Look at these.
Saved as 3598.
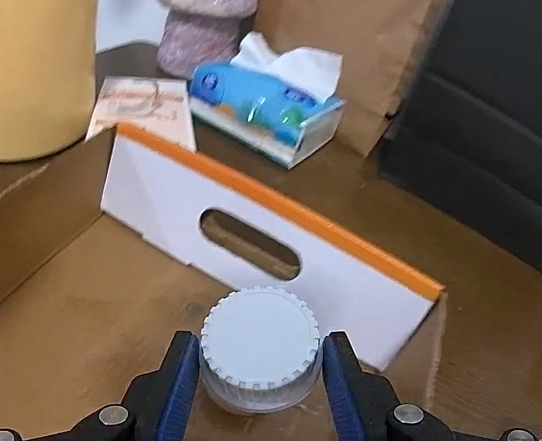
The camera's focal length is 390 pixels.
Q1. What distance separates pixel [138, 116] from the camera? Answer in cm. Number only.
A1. 33.1

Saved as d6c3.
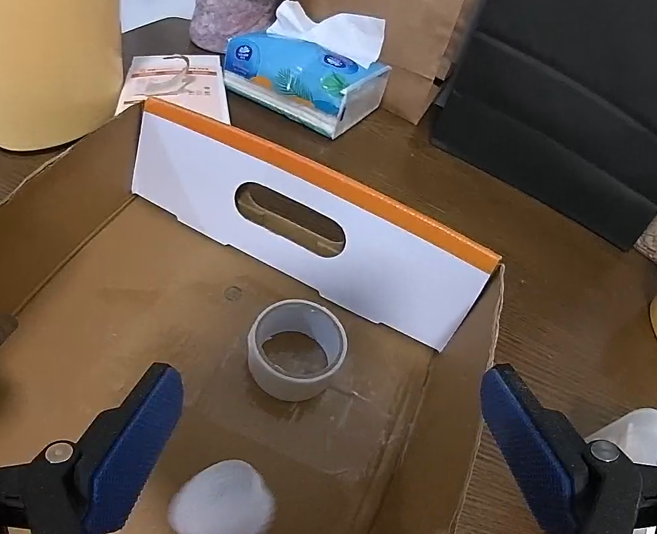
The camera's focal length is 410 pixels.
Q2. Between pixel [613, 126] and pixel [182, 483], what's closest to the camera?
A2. pixel [182, 483]

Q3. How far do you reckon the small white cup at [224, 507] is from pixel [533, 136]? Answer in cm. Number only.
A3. 37.2

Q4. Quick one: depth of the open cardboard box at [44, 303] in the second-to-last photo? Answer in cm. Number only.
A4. 19.8

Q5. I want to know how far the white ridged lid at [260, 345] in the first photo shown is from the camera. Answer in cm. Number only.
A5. 11.1

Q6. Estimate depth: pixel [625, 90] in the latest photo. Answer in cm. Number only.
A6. 26.7

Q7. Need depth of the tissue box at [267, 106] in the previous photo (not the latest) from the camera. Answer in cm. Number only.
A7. 34.5

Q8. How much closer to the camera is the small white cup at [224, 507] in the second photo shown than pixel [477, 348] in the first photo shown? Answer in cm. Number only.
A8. 10.6

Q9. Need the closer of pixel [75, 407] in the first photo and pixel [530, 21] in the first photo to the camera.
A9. pixel [75, 407] in the first photo

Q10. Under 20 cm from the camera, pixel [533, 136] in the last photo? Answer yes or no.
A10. no

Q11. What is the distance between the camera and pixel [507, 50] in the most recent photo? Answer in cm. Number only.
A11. 29.8

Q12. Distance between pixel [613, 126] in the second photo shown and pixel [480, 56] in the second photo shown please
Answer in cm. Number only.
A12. 14.0

